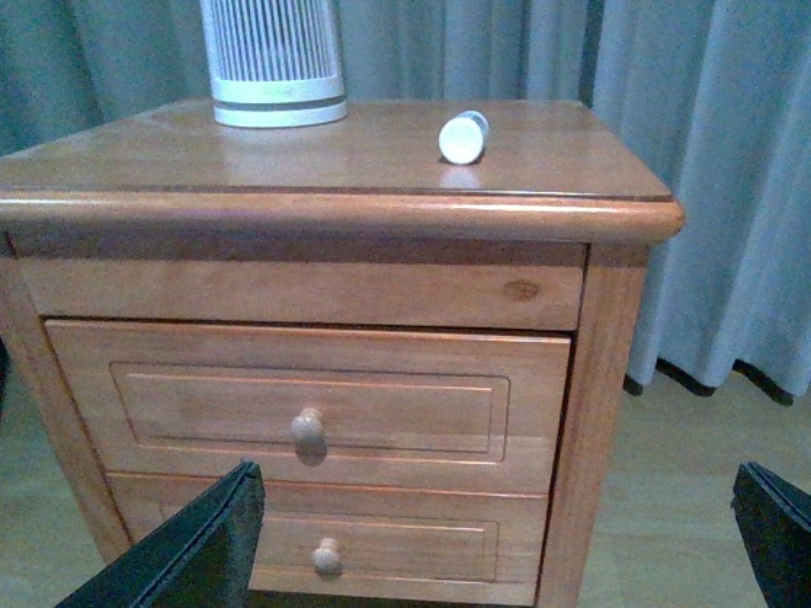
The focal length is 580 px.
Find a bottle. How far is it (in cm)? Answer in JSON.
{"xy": [464, 136], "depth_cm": 37.7}
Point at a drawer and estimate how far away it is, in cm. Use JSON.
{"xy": [310, 406], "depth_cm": 43.0}
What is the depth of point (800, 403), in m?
1.015
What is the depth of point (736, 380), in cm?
107.5
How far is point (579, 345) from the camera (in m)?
0.383
